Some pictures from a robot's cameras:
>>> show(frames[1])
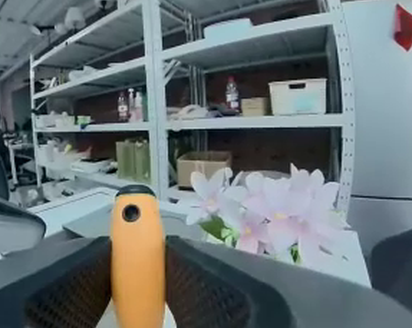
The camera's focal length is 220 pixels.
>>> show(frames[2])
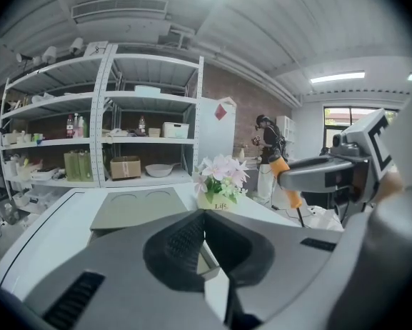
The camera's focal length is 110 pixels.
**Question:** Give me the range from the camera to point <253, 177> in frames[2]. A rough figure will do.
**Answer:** 37 inches

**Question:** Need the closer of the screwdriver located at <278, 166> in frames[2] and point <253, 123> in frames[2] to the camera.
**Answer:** the screwdriver located at <278, 166> in frames[2]

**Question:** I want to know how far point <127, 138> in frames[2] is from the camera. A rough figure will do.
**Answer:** 31 inches

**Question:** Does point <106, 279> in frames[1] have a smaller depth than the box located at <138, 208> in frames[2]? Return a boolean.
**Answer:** true

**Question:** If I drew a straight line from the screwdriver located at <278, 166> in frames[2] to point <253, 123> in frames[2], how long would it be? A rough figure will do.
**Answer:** 101 inches

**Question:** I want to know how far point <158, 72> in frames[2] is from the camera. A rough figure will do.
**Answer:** 38 inches

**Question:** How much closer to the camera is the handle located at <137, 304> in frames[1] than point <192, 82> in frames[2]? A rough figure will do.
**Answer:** 55 inches

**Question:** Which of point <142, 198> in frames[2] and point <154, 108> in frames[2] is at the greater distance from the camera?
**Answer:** point <154, 108> in frames[2]

